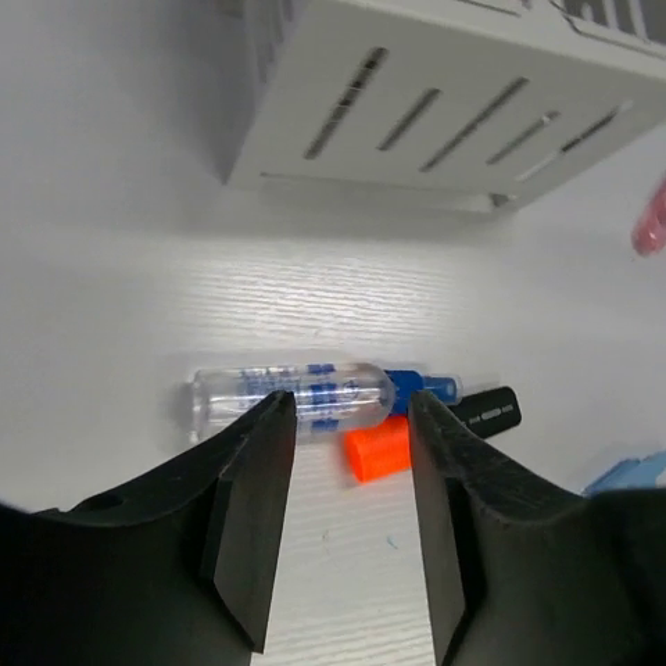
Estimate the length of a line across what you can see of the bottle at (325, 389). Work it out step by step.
True size ≈ 3.3 cm
Opposite edges: (324, 364), (327, 431)
Size in pixels = √((327 − 324)² + (431 − 364)²) = 67 px
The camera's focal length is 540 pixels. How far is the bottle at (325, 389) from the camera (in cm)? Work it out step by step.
Distance = focal length × true size / size in pixels = 540 × 3.3 / 67 = 26.6 cm
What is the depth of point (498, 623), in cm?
6.1
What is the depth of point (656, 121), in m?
0.255
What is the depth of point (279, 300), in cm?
27.0
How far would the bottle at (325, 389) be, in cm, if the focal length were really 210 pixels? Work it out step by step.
Distance = focal length × true size / size in pixels = 210 × 3.3 / 67 = 10.3 cm
